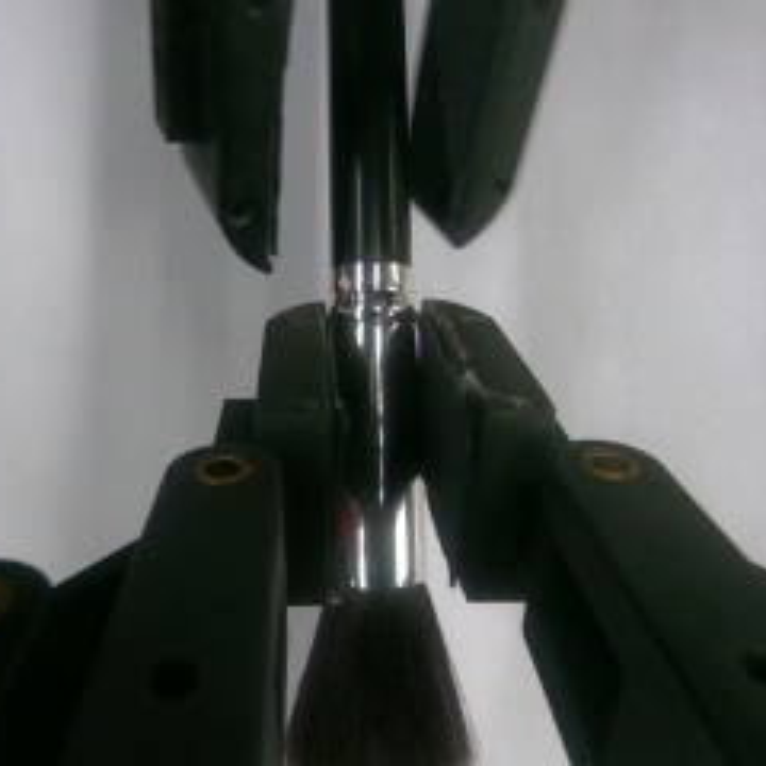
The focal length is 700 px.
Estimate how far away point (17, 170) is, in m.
0.181
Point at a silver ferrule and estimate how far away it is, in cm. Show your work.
Position in the image: (375, 339)
Opposite edges: (376, 263), (376, 588)
Span in pixels = 588 - 263 = 325 px
Physical span ≈ 4.2 cm
Distance = focal length · physical span / span in pixels = 700 · 4.2 / 325 = 9.0 cm
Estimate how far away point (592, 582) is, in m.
0.060
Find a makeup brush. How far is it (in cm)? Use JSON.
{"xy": [378, 713], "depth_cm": 8.5}
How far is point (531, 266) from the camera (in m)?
0.169
